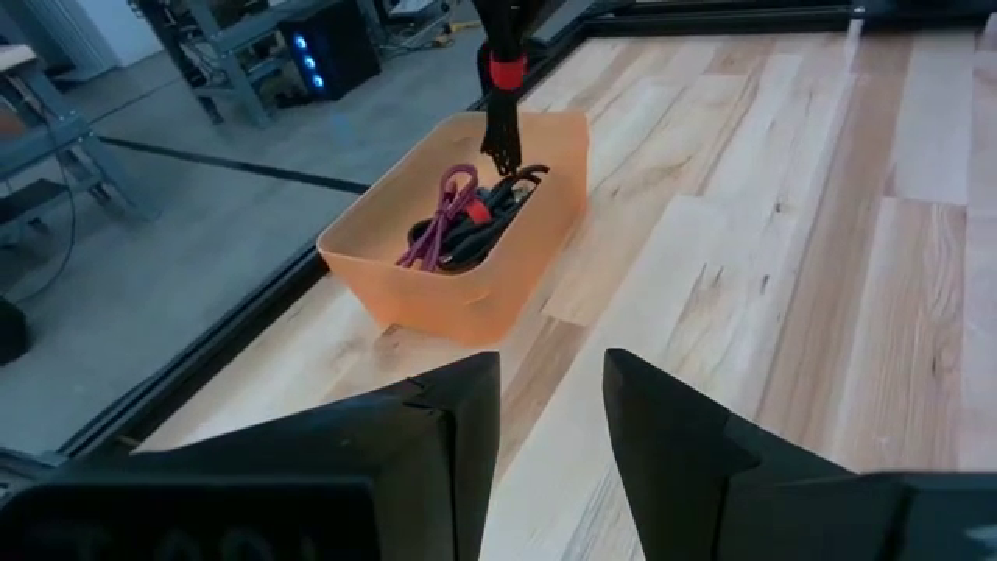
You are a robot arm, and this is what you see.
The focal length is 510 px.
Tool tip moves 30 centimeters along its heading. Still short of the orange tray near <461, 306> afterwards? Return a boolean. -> false
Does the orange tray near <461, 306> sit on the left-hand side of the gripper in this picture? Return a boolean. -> true
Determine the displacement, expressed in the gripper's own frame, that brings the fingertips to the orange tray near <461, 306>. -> 3.5 centimeters to the left, 5.7 centimeters down and 17.8 centimeters forward
